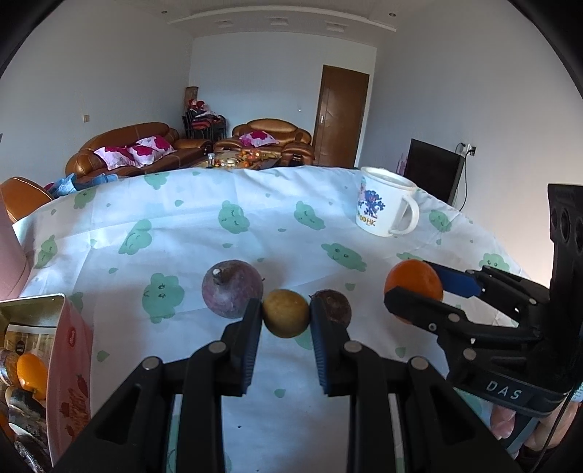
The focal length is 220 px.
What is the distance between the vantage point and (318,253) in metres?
0.283

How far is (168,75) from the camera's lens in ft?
8.461

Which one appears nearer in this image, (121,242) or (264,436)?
(264,436)

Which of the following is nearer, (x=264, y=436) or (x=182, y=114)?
(x=264, y=436)

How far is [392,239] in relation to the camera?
343 mm

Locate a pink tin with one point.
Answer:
(69, 368)

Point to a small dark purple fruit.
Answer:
(335, 304)

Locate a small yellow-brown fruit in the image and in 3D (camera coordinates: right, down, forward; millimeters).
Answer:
[286, 313], at (1, 33, 109)

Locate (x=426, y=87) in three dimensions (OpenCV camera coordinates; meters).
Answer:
(1.544, -1.764, 1.577)

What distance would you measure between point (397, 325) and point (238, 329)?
171mm

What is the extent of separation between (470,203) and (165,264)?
5.242 feet

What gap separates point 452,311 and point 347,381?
0.076 m

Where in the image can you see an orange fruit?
(31,369)

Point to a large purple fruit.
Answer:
(232,288)

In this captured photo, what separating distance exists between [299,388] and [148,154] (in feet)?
9.009

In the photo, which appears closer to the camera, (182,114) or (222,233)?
(222,233)

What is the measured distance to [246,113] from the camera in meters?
3.591

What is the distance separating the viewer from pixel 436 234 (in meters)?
0.342

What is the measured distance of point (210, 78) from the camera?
3.202 metres

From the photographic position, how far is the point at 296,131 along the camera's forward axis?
3.403m

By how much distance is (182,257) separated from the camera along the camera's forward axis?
24.4 centimetres

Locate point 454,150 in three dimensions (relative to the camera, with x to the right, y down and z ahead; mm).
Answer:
(1421, -828, 1330)
